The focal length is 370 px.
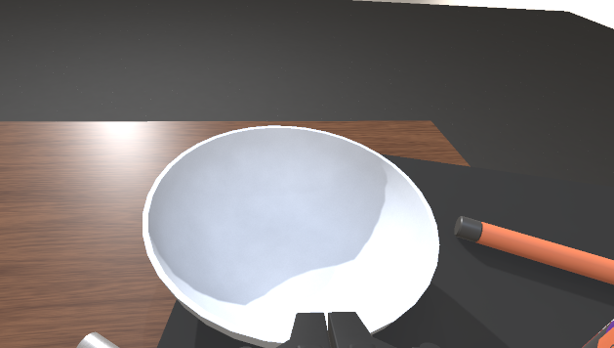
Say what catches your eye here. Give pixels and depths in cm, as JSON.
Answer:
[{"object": "bowl", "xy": [288, 232], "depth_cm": 26.2}, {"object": "marker", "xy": [554, 254], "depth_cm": 26.5}]

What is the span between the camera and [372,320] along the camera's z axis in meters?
0.191

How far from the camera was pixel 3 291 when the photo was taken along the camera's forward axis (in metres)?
0.206

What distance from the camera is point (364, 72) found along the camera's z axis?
2721 mm

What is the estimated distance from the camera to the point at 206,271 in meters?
0.221

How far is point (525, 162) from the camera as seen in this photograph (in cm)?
201.6

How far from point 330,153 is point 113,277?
0.550ft

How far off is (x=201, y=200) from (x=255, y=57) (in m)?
2.661

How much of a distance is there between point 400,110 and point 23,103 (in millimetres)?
2159

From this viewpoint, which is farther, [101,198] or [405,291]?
[101,198]

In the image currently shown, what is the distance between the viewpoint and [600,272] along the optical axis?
10.28 inches

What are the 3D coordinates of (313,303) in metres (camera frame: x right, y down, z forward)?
(0.004, 0.075, 0.221)

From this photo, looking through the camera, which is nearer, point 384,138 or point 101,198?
point 101,198

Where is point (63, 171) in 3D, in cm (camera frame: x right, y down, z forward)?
(-19.6, -0.2, 28.7)

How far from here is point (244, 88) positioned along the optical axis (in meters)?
2.318

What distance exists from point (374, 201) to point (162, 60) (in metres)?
2.625

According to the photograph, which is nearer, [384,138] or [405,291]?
[405,291]

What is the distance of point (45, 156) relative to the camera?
11.73 inches
